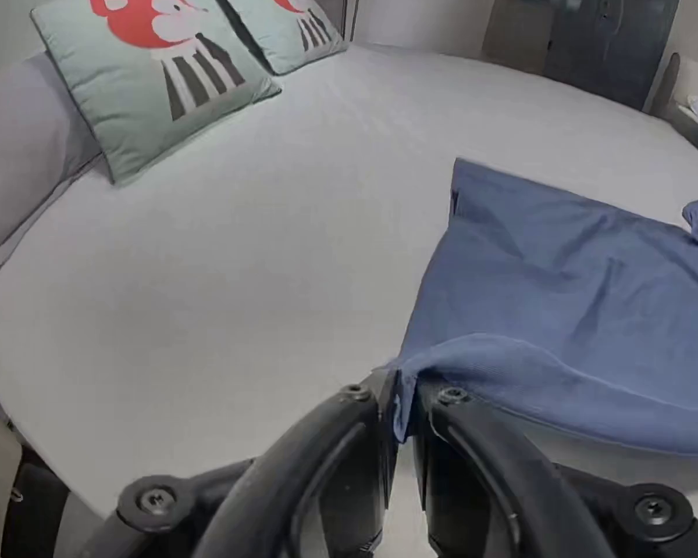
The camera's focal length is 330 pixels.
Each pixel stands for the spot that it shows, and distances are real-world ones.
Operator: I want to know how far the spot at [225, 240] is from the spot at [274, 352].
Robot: 0.147 metres
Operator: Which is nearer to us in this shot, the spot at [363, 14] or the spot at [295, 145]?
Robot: the spot at [295, 145]
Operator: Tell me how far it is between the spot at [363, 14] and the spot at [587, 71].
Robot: 2.021 metres
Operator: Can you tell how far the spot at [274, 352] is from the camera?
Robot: 0.264 metres
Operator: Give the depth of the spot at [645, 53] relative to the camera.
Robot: 1.525 metres
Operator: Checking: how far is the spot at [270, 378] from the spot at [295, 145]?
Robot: 0.366 metres
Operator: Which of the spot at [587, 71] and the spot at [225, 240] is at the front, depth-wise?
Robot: the spot at [225, 240]
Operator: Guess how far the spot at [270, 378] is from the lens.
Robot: 0.249 metres
